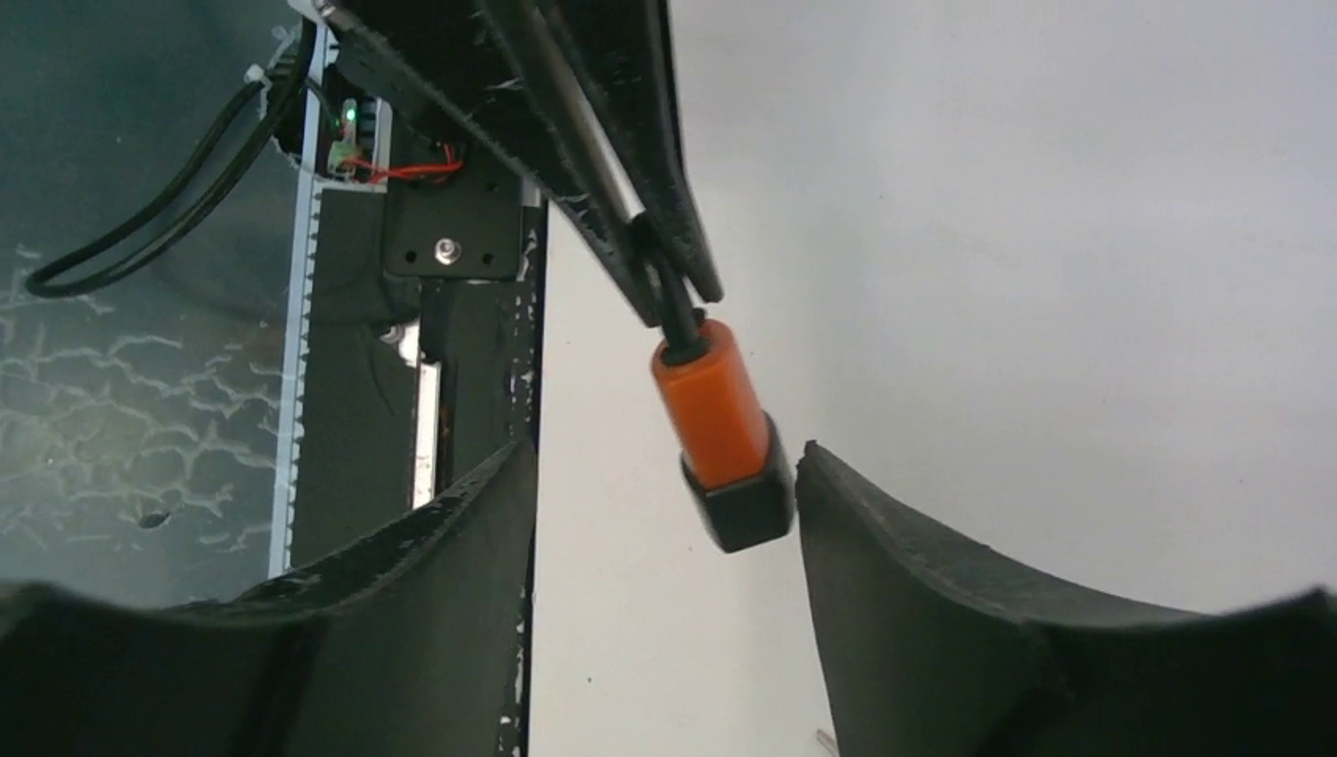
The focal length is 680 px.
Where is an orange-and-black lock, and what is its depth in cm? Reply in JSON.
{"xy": [735, 466], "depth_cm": 14.1}
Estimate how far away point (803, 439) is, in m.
0.377
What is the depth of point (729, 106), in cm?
39.3
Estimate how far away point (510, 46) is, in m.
0.101
